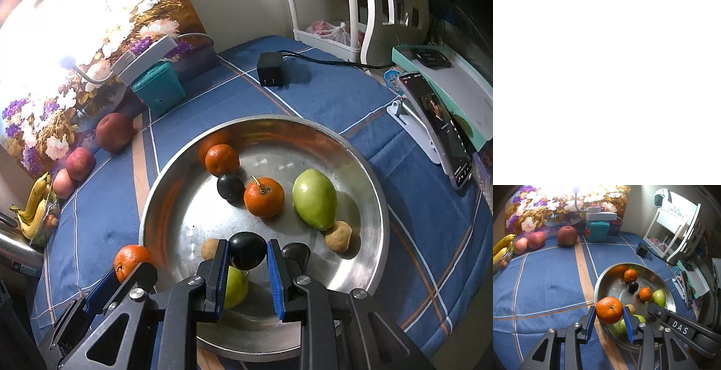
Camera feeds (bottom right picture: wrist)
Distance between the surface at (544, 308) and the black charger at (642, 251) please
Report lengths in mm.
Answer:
378 millimeters
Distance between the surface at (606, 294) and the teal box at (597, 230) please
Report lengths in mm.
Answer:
236 millimeters
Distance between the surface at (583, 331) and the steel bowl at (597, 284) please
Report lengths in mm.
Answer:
115 millimeters
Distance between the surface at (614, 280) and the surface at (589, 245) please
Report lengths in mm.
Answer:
172 millimeters
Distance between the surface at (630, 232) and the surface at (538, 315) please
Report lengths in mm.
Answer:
635 millimeters
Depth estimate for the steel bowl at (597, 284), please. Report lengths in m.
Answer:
0.173 meters
